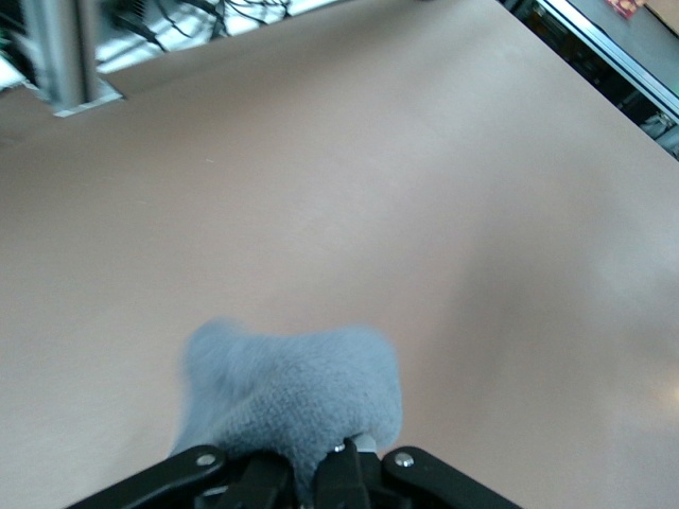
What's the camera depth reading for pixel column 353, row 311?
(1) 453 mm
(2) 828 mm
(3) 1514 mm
1

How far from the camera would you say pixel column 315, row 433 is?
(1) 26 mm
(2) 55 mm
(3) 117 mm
3

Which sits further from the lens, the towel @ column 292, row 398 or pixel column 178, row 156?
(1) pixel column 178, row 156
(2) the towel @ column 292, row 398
1

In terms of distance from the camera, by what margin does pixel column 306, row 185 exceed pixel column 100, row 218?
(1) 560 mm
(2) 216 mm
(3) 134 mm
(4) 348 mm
3

